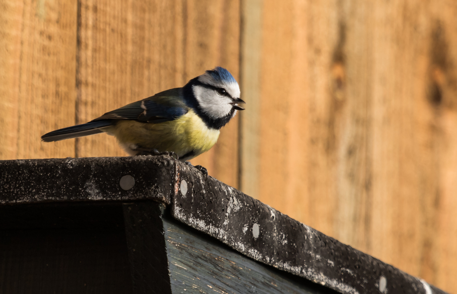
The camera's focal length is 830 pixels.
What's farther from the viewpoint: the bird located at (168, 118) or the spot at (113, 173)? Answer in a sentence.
The bird located at (168, 118), it's more distant.

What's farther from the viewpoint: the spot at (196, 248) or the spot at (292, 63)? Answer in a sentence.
The spot at (292, 63), it's more distant.

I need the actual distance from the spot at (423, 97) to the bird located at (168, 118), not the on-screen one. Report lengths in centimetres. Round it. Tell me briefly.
Straight line: 24 centimeters.

